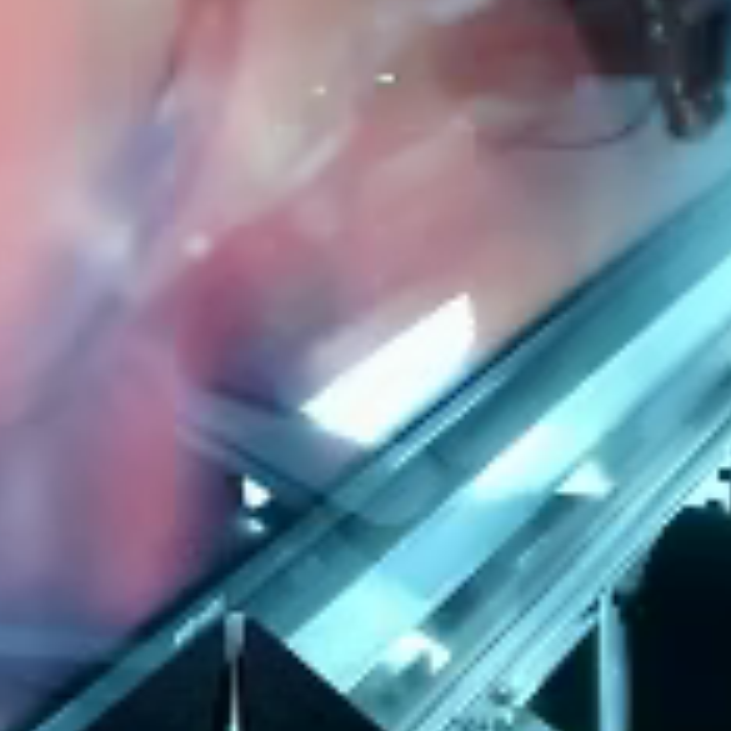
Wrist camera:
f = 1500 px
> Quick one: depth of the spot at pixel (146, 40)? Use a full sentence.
The depth at the spot at pixel (146, 40) is 41.9 centimeters.
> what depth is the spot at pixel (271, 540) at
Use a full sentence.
From where the picture was taken, the spot at pixel (271, 540) is about 53.1 centimeters away.
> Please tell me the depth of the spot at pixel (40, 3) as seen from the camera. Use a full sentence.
In this image, the depth of the spot at pixel (40, 3) is roughly 38.2 centimeters.
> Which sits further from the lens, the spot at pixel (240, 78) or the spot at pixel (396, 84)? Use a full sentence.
Comparing the spot at pixel (396, 84) with the spot at pixel (240, 78), the object at greater depth is the spot at pixel (396, 84).
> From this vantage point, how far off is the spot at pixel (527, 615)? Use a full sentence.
The estimated depth of the spot at pixel (527, 615) from the camera is 68.1 centimeters.
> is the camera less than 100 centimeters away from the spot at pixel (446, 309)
yes
